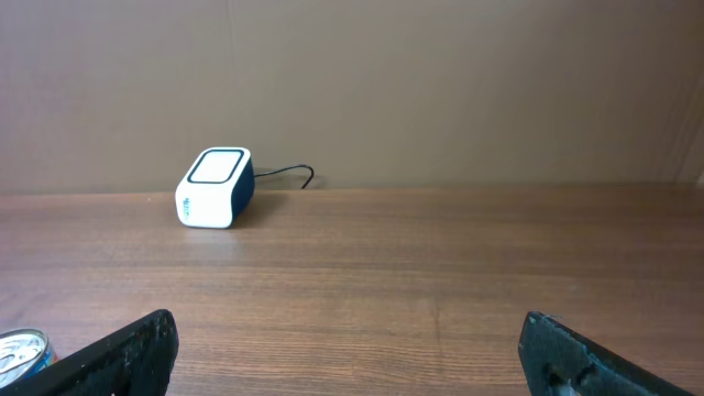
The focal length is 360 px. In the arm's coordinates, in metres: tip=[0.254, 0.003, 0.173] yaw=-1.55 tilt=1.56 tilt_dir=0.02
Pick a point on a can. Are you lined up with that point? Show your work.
Can: at (28, 355)
Spot straight below the gripper: below the image
Gap right in the image ≈ -0.269 m
Gap up in the image ≈ 0.134 m
Image right, in the arm's axes = (cos(yaw), sin(yaw)) = (cos(-1.55), sin(-1.55)) = (0.021, -1.000)
Image up, in the arm's axes = (-sin(yaw), cos(yaw)) = (1.000, 0.021)
Move = gap right × image right + gap up × image up = -0.269 × (0.021, -1.000) + 0.134 × (1.000, 0.021) = (0.128, 0.272) m
Goal = tip + move = (0.254, 0.003) + (0.128, 0.272) = (0.382, 0.275) m
Distance to move = √(0.128² + 0.272²) = 0.301 m
Lined up (within 0.02 m)? 0.301 ≥ 0.02, so no
